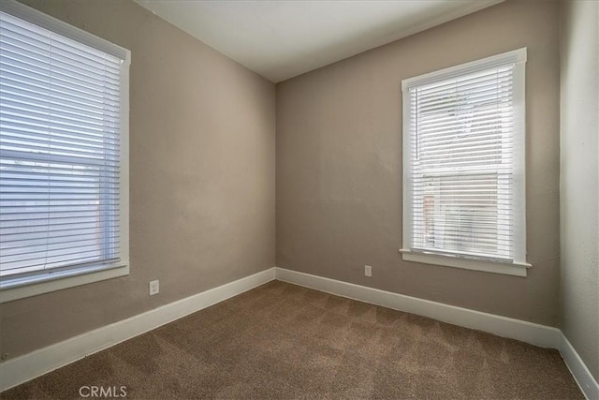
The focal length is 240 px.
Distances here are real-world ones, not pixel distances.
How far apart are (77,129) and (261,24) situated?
5.69 feet

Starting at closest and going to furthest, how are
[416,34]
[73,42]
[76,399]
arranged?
[76,399] < [73,42] < [416,34]

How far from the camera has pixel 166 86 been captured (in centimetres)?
219

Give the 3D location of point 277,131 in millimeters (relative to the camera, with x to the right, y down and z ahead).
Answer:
(-306, -950, 3398)

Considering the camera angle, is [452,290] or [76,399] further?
[452,290]

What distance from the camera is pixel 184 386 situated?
1460 mm

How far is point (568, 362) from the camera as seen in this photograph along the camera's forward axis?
1.61 m

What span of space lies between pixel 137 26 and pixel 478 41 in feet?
9.32

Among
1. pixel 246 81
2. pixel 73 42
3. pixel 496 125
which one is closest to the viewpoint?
pixel 73 42

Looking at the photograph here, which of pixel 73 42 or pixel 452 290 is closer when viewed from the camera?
pixel 73 42

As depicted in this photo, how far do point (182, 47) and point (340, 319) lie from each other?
116 inches

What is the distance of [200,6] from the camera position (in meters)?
2.02

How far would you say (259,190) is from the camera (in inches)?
126

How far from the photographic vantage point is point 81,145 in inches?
67.9

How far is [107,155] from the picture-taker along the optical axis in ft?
6.07

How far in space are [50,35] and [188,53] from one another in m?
1.01

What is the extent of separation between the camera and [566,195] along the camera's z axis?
5.50ft

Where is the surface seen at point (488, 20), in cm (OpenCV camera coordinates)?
(156, -149, 203)

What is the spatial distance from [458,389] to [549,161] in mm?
1729

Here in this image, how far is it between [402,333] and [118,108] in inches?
115

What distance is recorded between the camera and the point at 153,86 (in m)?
2.10

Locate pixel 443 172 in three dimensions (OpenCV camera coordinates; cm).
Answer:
(131, -25, 222)

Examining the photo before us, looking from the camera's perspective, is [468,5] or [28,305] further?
[468,5]
